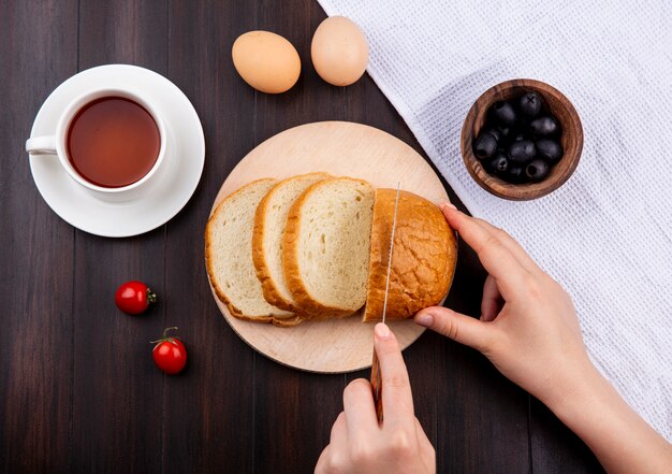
Comparing the loaf of bread seen at (325, 250) and the bread slice seen at (237, 254), the one that measures more along its longest axis is the loaf of bread.
To grasp the cup of tea, the gripper must open about 9.0 cm.
The physical width of the loaf of bread seen at (325, 250) comes out to 11.7 cm.
Along the camera's viewing axis, the loaf of bread seen at (325, 250) is 76.2 cm out.
The real width of the white saucer is roughly 14.6 cm.
